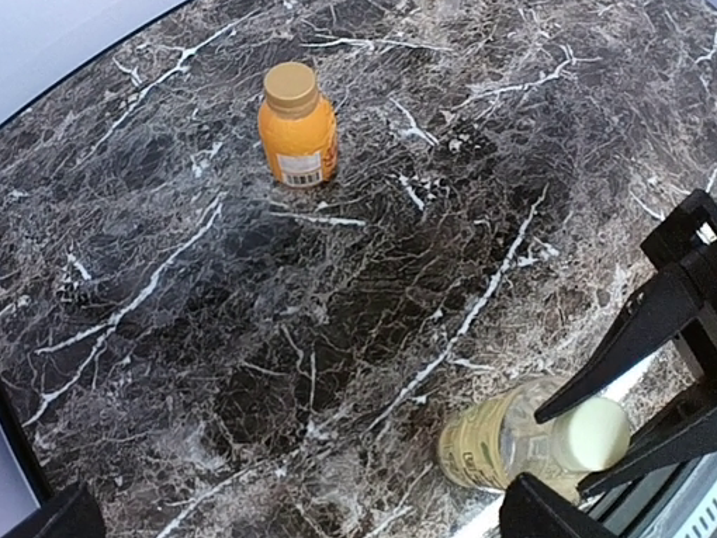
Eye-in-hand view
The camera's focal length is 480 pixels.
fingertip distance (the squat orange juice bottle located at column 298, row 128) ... 306 mm
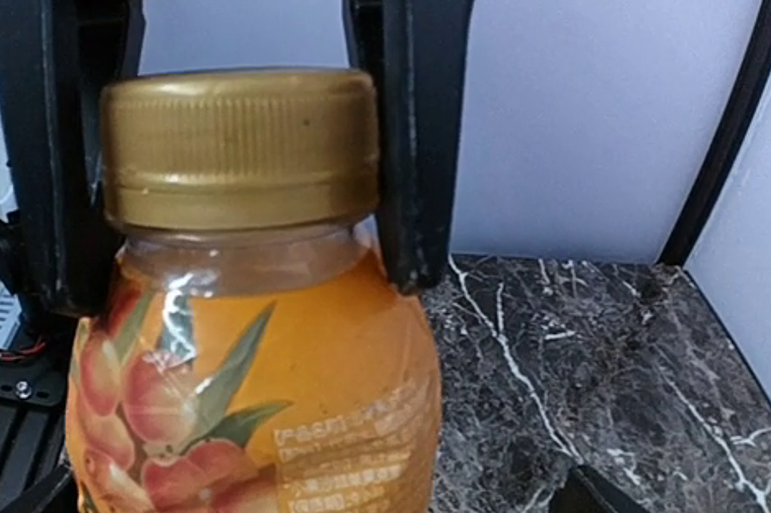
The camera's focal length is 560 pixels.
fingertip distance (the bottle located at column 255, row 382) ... 45 mm
